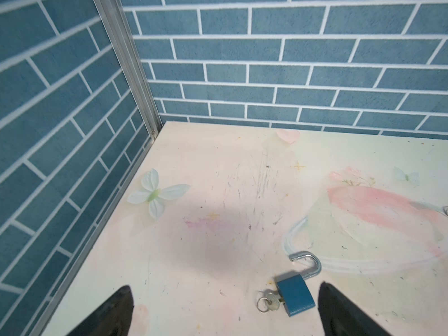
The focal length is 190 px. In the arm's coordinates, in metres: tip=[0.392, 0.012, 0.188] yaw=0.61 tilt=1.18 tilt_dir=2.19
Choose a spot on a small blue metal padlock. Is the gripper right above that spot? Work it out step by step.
Small blue metal padlock: at (294, 295)
Where the gripper would land: (226, 332)
Offset right in the image: about 0.087 m
Offset up in the image: about 0.032 m
Image right, in the arm's axes = (cos(yaw), sin(yaw)) = (cos(0.61), sin(0.61)) = (0.820, 0.573)
Image up, in the arm's axes = (-sin(yaw), cos(yaw)) = (-0.573, 0.820)
Move = offset right * image right + offset up * image up = 0.087 * (0.820, 0.573) + 0.032 * (-0.573, 0.820) = (0.053, 0.076) m
New position = tip + move = (0.392, 0.012) + (0.053, 0.076) = (0.445, 0.088) m
Length of the move = sqrt(0.053^2 + 0.076^2) = 0.093 m
Lined up (within 0.02 m)? 0.093 >= 0.02, so no
